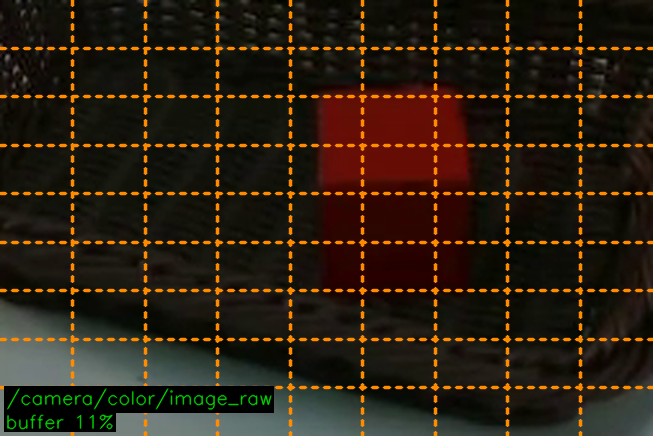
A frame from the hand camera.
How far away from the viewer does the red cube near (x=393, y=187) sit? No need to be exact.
50 cm
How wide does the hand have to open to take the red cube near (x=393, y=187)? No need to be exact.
5 cm
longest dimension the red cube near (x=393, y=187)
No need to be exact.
7 cm
